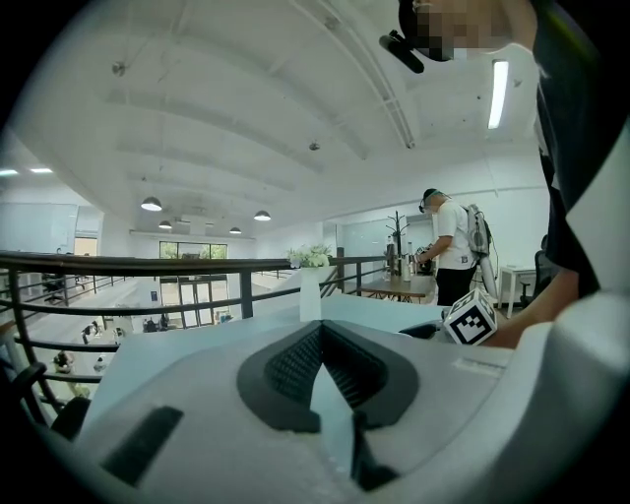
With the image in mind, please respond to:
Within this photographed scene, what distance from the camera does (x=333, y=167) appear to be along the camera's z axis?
4.100 metres

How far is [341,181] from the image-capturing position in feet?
12.892

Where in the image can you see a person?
(450, 255)

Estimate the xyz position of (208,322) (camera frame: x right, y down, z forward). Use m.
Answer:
(-5.418, 3.563, 5.789)

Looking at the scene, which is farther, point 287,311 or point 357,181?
point 357,181

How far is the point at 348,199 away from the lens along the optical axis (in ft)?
12.404

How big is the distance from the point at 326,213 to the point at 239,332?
404.9 cm

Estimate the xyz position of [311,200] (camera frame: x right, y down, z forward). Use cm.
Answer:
(-26.4, -157.8, 463.6)

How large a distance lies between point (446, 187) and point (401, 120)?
1553 mm

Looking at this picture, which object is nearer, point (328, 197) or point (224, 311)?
point (328, 197)

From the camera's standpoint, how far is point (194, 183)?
3.723m

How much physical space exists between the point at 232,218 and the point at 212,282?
126.78 inches

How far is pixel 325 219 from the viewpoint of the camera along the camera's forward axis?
4326mm

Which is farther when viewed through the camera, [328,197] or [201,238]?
[201,238]

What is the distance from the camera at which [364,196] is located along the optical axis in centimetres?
348.3

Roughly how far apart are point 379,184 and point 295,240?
3192 millimetres

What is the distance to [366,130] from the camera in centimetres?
256.6

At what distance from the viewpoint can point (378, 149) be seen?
314.0cm
